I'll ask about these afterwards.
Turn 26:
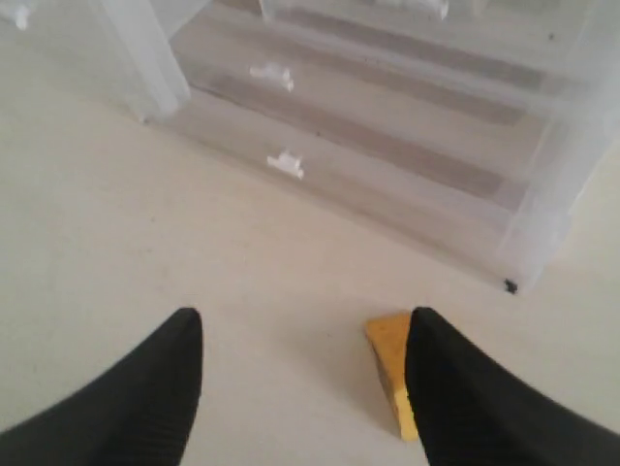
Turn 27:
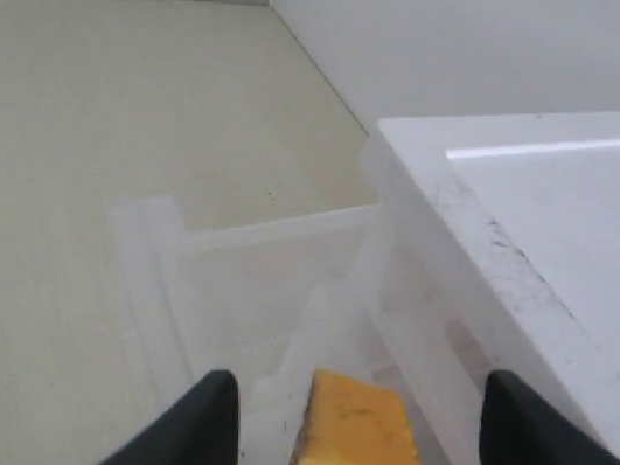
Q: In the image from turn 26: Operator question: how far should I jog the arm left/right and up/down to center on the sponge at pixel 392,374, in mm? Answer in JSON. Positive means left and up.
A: {"left_mm": -46, "up_mm": -98}
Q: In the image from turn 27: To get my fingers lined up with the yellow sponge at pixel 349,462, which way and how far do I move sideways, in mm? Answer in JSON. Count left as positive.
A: {"left_mm": 4}
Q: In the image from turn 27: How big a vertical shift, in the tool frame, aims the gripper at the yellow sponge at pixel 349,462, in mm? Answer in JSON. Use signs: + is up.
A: {"up_mm": -6}
